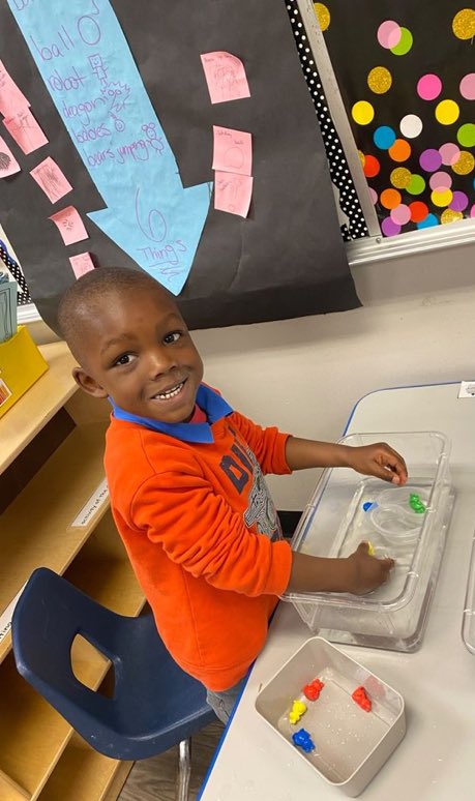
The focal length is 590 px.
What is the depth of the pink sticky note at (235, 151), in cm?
121.3
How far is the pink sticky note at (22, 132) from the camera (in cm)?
134.5
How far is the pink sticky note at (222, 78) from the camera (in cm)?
113.8
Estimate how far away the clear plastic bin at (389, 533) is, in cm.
98.4
